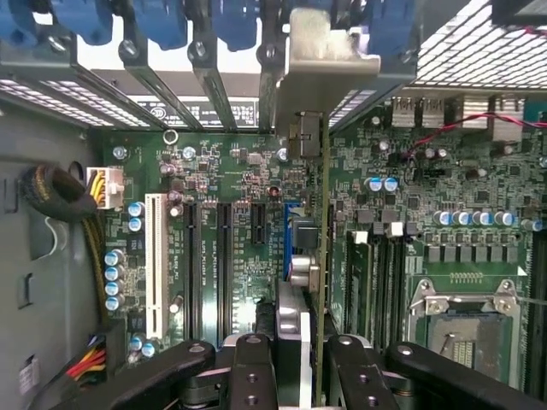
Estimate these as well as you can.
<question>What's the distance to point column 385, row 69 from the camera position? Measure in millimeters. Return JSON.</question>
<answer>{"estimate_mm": 100}</answer>
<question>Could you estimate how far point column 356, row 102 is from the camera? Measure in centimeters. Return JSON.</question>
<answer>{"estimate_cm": 13.2}</answer>
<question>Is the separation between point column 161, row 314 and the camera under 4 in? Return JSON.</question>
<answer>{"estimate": false}</answer>
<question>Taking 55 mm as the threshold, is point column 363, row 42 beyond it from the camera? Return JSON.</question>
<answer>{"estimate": true}</answer>
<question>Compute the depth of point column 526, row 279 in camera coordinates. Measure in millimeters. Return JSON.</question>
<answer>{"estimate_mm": 220}</answer>
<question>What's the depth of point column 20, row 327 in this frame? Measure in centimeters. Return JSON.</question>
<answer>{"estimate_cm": 14.5}</answer>
